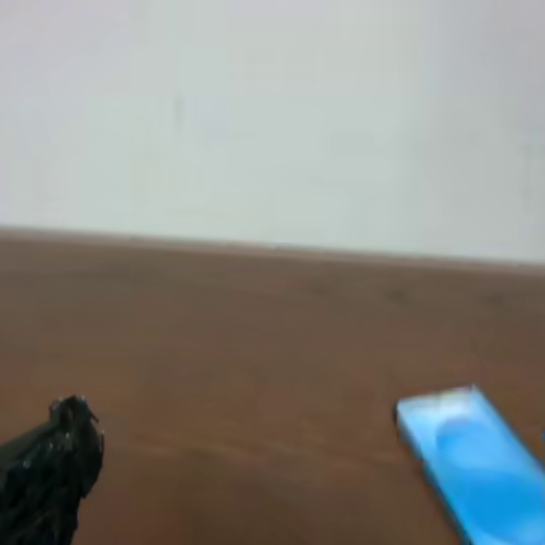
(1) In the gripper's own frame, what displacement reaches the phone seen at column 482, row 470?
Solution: 10.1 centimeters to the right, 18.4 centimeters down, 16.0 centimeters forward
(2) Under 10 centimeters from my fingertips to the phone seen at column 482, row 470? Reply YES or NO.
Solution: NO
